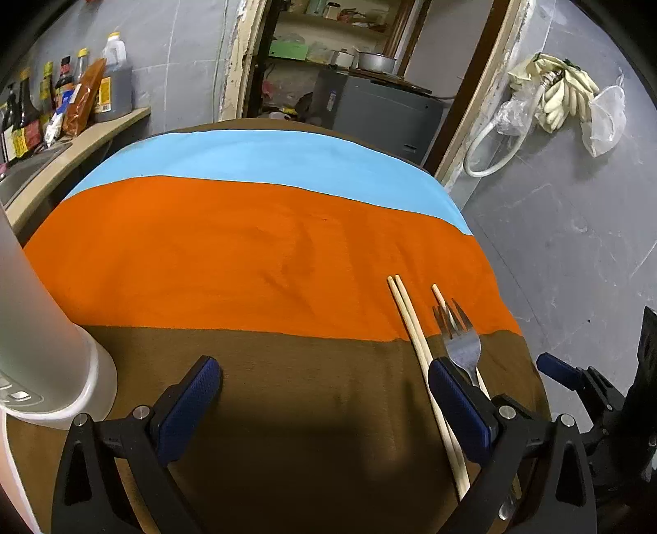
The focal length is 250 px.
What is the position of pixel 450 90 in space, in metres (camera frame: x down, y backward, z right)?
(-0.922, -0.809, 0.592)

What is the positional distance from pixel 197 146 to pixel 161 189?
0.10 metres

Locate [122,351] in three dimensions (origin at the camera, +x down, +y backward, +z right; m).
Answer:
(0.037, -0.106, -0.115)

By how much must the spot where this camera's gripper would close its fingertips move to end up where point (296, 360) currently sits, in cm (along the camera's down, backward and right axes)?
(0.5, -0.2, -1.5)

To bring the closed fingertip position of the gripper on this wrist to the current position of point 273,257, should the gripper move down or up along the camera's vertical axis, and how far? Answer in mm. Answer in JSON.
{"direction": "up", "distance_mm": 55}

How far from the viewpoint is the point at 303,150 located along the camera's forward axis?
285mm

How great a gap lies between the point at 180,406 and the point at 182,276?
3.85 inches

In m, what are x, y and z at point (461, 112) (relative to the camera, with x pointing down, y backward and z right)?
(-0.581, -0.604, 0.456)

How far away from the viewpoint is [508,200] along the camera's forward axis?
2.013ft

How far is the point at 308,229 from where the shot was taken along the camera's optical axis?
0.660ft

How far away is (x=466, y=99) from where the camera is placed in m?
0.56

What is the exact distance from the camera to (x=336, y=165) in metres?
0.28

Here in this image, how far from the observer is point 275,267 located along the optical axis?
170mm

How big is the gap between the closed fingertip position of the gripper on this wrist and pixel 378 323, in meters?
0.05

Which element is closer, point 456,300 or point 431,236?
point 456,300

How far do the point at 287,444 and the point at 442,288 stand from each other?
17.4 centimetres

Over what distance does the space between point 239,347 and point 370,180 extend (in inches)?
9.71

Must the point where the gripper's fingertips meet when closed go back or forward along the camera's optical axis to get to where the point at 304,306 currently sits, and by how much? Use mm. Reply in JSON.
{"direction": "forward", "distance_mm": 27}

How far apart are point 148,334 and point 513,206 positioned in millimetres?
880

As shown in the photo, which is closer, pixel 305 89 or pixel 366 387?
pixel 366 387

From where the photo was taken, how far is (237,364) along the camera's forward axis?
123mm

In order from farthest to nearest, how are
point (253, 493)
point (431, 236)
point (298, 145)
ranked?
point (298, 145)
point (431, 236)
point (253, 493)

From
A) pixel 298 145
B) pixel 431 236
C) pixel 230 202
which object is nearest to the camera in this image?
pixel 230 202

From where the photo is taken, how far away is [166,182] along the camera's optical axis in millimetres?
189

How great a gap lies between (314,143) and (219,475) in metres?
0.36

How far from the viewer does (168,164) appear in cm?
20.7

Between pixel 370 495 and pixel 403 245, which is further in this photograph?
pixel 403 245
